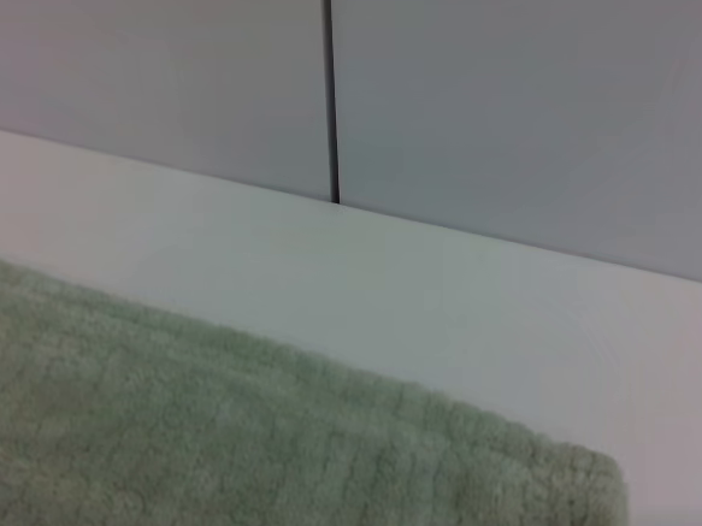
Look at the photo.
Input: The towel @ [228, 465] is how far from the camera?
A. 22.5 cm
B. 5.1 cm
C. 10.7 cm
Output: A
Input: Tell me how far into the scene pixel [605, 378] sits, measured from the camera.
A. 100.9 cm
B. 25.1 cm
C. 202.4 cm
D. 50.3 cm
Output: B
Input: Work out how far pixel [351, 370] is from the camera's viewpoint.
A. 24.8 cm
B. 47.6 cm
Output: A
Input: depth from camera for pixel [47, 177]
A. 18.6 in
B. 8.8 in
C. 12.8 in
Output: C
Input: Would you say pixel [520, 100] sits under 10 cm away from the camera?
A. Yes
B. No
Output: B
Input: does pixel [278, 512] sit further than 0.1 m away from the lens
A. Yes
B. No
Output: A
